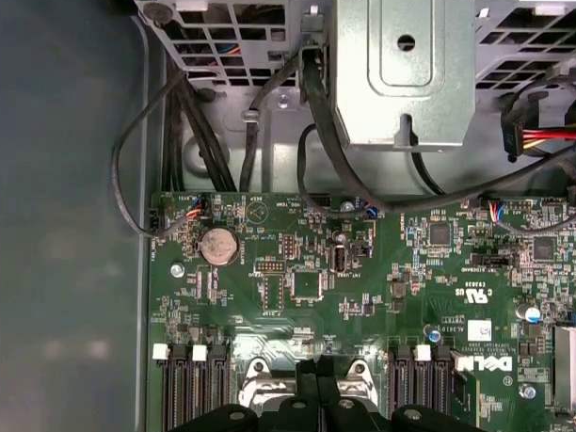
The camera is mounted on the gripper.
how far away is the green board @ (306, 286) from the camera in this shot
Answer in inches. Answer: around 8.2 inches
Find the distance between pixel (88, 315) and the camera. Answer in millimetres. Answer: around 152 millimetres
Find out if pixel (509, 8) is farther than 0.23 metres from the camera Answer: nope
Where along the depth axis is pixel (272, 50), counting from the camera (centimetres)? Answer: around 17.4 centimetres
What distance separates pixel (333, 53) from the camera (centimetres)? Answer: around 13.3 centimetres
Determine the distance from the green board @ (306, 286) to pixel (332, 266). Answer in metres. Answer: around 0.018 metres
